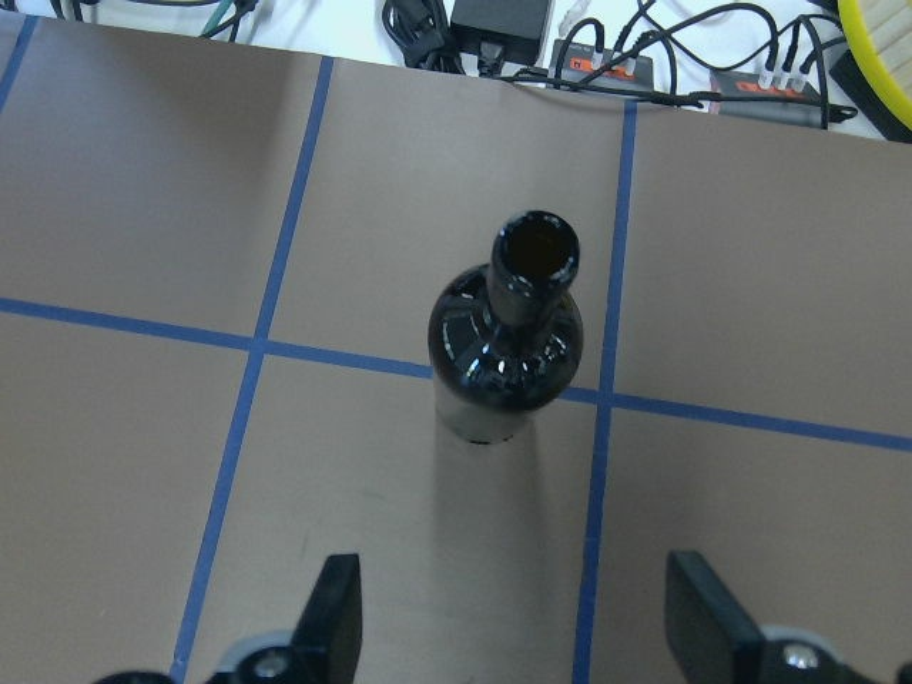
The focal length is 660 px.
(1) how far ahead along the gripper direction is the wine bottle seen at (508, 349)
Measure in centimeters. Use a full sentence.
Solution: Only counting the approach direction, the wine bottle seen at (508, 349) is forward of the fingertip plane by 11.3 cm.
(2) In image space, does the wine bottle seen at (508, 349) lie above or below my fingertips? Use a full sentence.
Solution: The wine bottle seen at (508, 349) appears above the fingertips in the image.
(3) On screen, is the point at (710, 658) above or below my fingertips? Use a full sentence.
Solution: The point at (710, 658) appears below the fingertips in the shot.
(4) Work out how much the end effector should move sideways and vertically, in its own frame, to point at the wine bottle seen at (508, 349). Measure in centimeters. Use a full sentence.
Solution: In the gripper's frame, pointing the fingers straight at the wine bottle seen at (508, 349) calls for a shift of 0.7 cm to the right and 4.4 cm up.
